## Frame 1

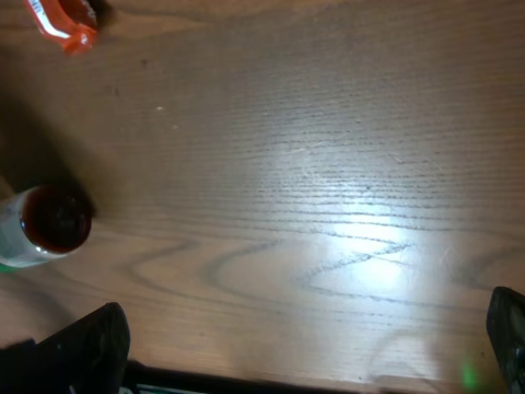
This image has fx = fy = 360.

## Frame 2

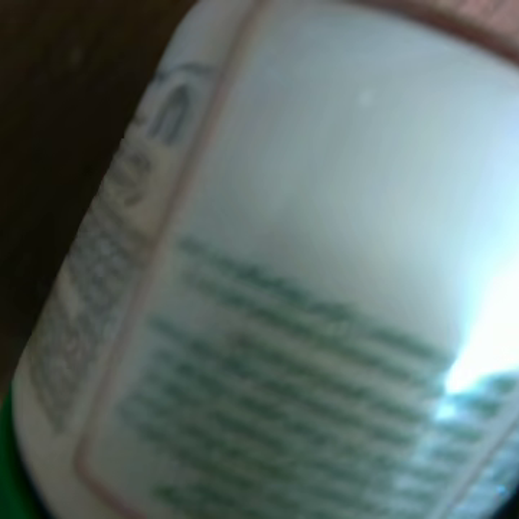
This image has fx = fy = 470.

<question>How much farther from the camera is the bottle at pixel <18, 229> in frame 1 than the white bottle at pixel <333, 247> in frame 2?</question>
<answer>0.237 m</answer>
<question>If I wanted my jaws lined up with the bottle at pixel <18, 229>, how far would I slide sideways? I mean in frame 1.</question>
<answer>left 0.233 m</answer>
